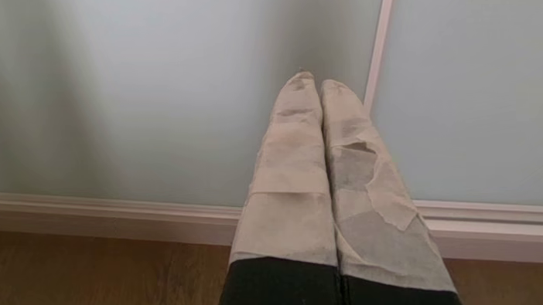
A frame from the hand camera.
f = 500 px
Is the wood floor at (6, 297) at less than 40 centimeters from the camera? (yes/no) No
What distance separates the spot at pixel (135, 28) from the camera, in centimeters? Depth: 62.1 centimeters.
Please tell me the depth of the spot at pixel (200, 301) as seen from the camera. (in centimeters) 80.2 centimeters.
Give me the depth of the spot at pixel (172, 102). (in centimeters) Close to 70.2 centimeters.
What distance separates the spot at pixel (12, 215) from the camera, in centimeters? Close to 87.6 centimeters.
